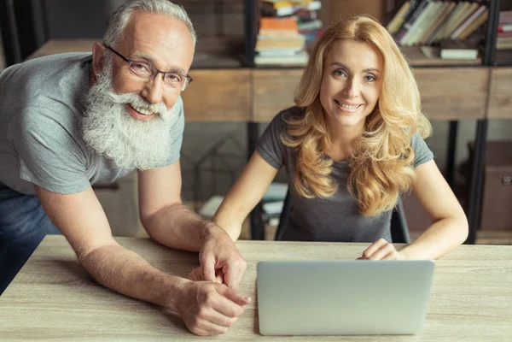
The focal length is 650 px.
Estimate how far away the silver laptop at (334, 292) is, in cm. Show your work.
Edges: (256, 296), (429, 296)
Actual size ~ 33.8 cm
Size in the image = 429 - 256 = 173 px
Distance from the camera = focal length * actual size / size in the image = 650 * 33.8 / 173 = 127.0 cm
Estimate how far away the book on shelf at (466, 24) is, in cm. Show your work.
Edges: (452, 39), (486, 7)
Actual size ~ 21.1 cm
Size in the image = sqrt((486 - 452)**2 + (39 - 7)**2) = 47 px
Distance from the camera = focal length * actual size / size in the image = 650 * 21.1 / 47 = 291.8 cm
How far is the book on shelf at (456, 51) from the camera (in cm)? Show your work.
Edges: (439, 50), (478, 51)
Actual size ~ 17.2 cm
Size in the image = sqrt((478 - 439)**2 + (51 - 50)**2) = 39 px
Distance from the camera = focal length * actual size / size in the image = 650 * 17.2 / 39 = 286.7 cm
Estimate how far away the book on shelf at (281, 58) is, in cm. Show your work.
Edges: (254, 58), (308, 58)
Actual size ~ 24.4 cm
Size in the image = 308 - 254 = 54 px
Distance from the camera = focal length * actual size / size in the image = 650 * 24.4 / 54 = 293.7 cm
